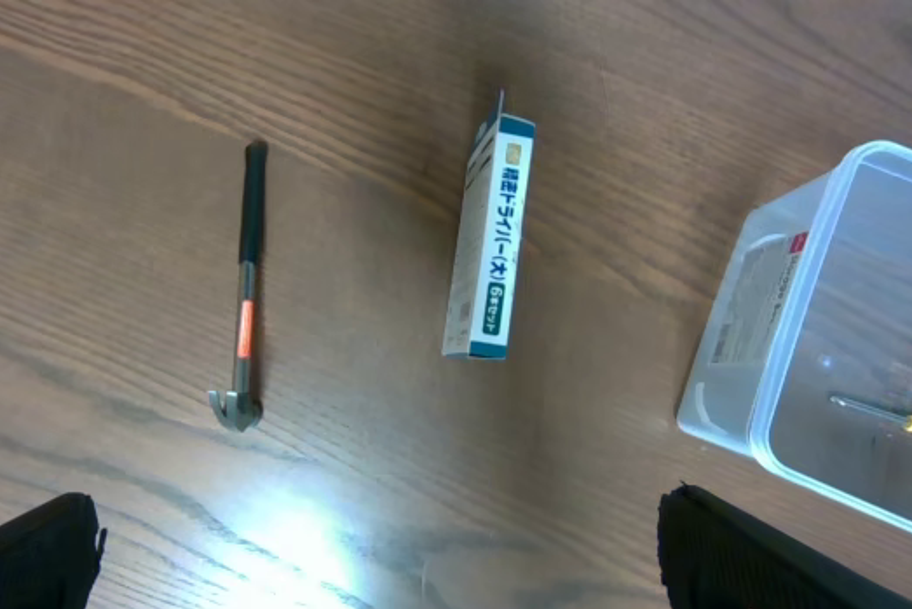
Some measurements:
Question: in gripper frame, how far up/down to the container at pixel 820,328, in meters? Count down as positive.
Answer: 0.106

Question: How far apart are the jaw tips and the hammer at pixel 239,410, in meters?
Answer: 0.238

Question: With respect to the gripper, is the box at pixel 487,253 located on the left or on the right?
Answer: right

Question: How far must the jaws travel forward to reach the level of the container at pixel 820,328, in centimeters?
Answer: 27.2

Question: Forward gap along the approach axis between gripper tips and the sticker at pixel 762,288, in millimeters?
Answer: 234

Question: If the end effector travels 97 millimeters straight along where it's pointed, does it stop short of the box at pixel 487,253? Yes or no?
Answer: Yes

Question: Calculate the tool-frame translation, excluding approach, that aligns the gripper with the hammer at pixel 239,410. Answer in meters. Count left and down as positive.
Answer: (0.079, 0.117)

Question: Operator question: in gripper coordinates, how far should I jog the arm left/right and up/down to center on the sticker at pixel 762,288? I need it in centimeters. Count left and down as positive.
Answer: (-22.5, 6.0)

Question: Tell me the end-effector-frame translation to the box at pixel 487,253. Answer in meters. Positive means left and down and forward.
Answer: (-0.057, 0.032, 0.217)

